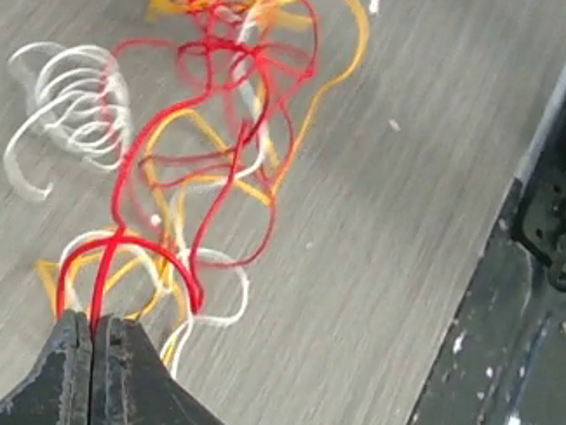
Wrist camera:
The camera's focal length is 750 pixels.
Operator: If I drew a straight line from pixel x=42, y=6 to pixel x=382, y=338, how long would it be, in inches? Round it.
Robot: Best guess: 11 inches.
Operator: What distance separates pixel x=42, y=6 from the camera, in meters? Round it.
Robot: About 0.39 meters from the camera.
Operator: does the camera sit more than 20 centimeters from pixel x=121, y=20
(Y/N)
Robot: Y.
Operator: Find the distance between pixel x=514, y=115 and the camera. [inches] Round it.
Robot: 23 inches, roughly.
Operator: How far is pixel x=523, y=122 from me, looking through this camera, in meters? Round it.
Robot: It's 0.58 meters away.
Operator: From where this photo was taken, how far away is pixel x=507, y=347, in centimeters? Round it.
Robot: Looks like 52 centimeters.
